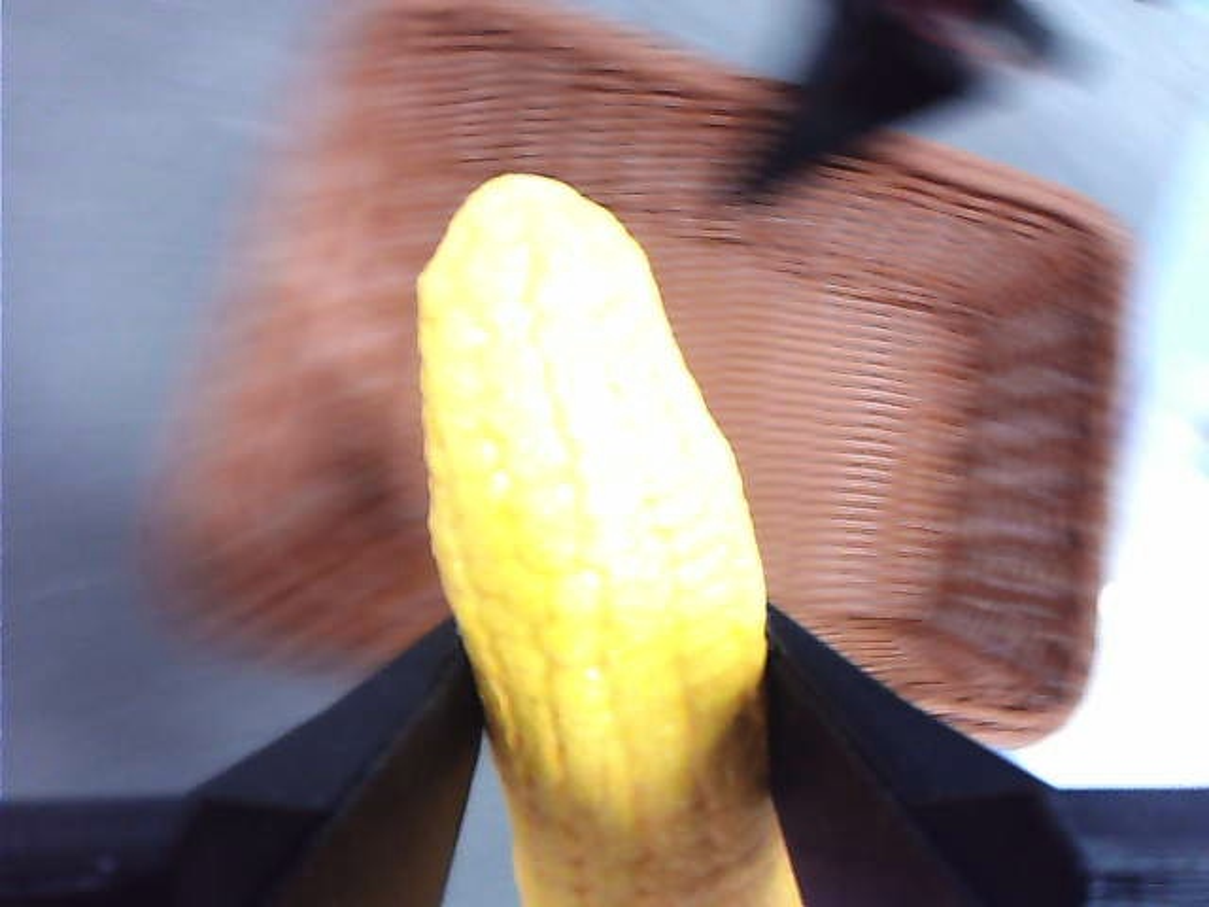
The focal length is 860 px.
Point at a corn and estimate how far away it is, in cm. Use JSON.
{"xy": [588, 548], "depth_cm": 12.5}
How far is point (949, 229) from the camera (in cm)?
34.8
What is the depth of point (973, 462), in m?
0.36
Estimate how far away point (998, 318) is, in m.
0.37
